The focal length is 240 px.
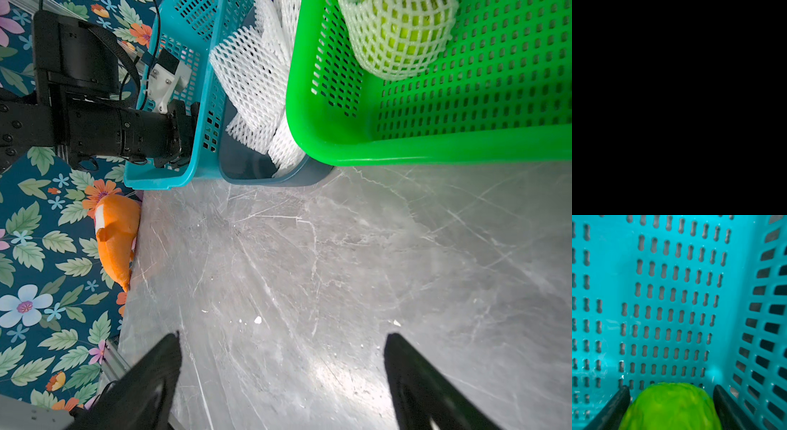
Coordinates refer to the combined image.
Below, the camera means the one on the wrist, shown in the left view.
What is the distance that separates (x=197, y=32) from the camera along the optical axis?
49.6cm

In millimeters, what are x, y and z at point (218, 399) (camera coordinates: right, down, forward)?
(-99, 252, 355)

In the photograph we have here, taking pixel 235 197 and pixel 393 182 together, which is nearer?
pixel 393 182

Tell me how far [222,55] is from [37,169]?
0.583 metres

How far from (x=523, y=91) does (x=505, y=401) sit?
213 mm

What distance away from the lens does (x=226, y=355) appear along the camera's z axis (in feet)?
1.171

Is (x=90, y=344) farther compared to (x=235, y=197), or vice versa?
(x=90, y=344)

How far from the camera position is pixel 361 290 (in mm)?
249

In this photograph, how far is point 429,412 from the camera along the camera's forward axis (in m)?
0.073

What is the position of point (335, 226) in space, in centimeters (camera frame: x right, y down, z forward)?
(5.5, 1.2, 27.7)

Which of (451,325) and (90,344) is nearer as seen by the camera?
(451,325)

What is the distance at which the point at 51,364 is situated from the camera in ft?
1.892

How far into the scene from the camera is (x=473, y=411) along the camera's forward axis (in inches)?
2.54

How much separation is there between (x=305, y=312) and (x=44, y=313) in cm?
67.9

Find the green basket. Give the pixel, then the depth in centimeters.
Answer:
(442, 146), 13.7 centimeters

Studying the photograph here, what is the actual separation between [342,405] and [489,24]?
34.8 centimetres

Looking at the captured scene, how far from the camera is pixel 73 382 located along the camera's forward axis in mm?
610

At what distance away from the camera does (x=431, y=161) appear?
0.464ft
